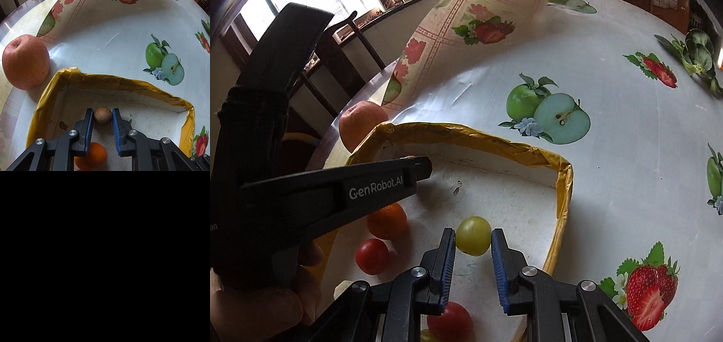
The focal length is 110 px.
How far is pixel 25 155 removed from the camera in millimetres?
47

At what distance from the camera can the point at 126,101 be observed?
5.56 inches

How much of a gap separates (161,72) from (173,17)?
0.154m

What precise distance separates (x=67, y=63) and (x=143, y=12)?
0.179 meters

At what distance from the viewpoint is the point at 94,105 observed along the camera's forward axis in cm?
13.5

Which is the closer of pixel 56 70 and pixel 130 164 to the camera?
pixel 130 164

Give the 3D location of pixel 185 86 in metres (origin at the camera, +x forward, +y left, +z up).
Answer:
(0.168, -0.154, -0.003)

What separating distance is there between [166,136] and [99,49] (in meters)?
0.168

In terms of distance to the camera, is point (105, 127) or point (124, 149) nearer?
point (124, 149)

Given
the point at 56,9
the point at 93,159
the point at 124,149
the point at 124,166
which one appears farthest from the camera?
the point at 56,9

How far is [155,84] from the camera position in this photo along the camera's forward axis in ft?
0.532

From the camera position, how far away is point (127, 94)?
13.1cm

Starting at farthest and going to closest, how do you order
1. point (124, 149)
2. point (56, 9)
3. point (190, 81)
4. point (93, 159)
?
point (190, 81), point (56, 9), point (93, 159), point (124, 149)

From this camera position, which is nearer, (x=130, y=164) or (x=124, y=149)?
(x=124, y=149)

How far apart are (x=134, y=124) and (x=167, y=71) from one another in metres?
0.109

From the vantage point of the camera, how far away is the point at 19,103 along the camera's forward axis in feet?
0.420

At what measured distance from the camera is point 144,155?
0.055m

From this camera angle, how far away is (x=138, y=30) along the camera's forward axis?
0.573 ft

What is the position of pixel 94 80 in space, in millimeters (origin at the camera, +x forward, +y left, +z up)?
(109, 11, 5)

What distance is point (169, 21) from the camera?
18.4 cm

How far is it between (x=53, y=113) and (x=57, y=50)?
102 mm

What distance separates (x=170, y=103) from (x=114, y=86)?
84mm

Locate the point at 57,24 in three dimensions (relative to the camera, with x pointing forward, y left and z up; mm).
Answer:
(154, 80, 103)
